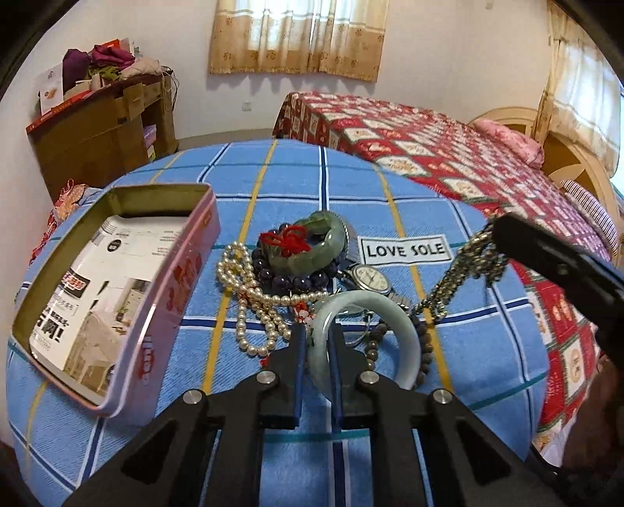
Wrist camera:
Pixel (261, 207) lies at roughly 247 millimeters from the camera.
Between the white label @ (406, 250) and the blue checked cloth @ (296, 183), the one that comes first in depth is the white label.
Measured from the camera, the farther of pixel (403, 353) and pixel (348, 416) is pixel (403, 353).
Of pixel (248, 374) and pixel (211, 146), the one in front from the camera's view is pixel (248, 374).
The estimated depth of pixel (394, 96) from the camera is 1885 millimeters.
